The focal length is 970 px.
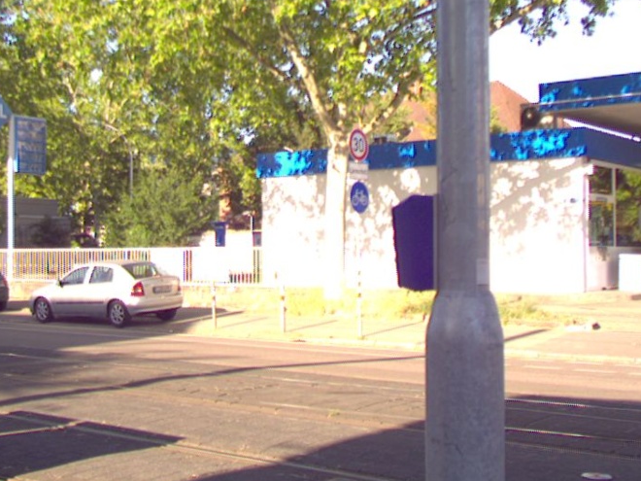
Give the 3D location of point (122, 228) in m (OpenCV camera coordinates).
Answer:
(-7.40, -0.40, 35.58)

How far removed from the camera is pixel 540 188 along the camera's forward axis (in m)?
24.2

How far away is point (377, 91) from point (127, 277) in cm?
677

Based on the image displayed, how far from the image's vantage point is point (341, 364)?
1271cm

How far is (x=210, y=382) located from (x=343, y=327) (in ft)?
31.9

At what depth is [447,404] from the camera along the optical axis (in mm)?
8973

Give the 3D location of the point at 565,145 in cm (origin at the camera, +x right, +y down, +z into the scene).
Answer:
(570, -218, 2374)

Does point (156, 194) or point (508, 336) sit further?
point (156, 194)

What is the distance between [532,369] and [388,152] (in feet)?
46.1

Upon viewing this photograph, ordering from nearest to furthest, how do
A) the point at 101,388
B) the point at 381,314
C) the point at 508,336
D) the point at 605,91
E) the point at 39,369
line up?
the point at 101,388 < the point at 39,369 < the point at 508,336 < the point at 381,314 < the point at 605,91

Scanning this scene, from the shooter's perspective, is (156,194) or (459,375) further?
(156,194)

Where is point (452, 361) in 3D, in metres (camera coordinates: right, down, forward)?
(1.84, 1.68, 14.16)

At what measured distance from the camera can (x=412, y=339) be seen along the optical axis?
1765cm

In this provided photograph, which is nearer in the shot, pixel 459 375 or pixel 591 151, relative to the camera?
pixel 459 375

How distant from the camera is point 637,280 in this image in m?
24.6

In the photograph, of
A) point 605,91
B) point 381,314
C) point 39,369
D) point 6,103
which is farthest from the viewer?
point 6,103

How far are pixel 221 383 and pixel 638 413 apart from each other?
3969 mm

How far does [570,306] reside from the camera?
874 inches

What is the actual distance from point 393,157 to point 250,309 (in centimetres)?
577

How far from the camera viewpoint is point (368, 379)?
1076 cm

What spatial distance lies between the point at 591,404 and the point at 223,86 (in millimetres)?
16728

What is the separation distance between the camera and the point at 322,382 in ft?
34.0

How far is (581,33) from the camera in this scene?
21.4 meters
